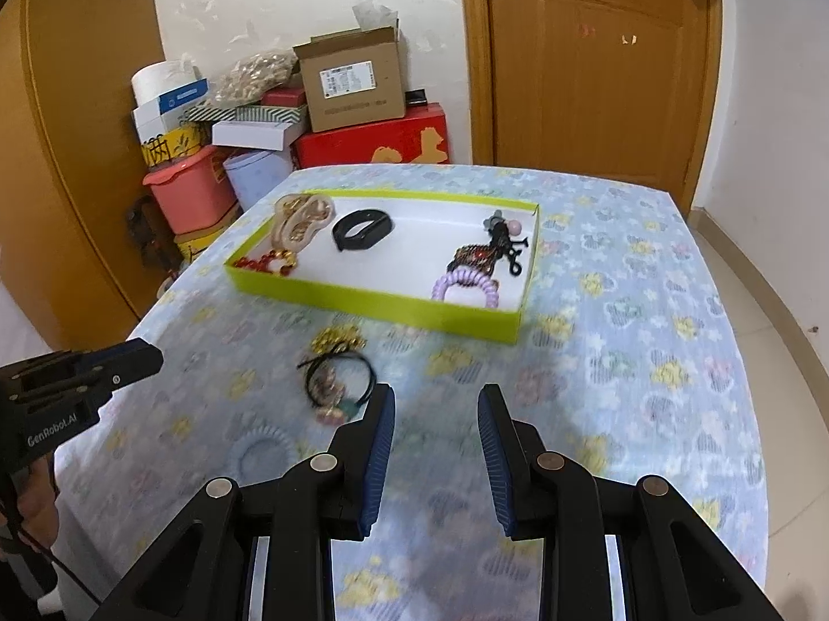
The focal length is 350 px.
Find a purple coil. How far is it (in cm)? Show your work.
Position in the image: (463, 275)
Opposite edges: (437, 280), (497, 290)
Span in the image = sqrt((497 - 437)^2 + (290 - 280)^2) = 61 px
Physical span: about 4.9 cm
Depth = focal length * physical span / span in the image = 350 * 4.9 / 61 = 28.1 cm
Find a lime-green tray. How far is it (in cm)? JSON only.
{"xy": [415, 311], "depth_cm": 25.3}
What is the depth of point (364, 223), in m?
0.379
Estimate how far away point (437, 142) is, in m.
0.849
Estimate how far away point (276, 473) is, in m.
0.186
